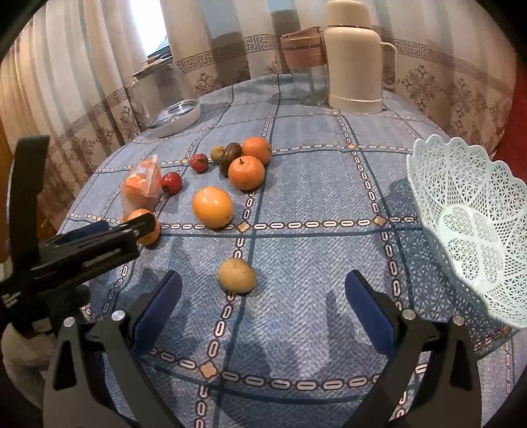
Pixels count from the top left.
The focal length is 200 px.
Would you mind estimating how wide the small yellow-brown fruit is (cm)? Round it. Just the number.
3
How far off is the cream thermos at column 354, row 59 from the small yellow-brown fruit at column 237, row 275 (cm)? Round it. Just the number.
40
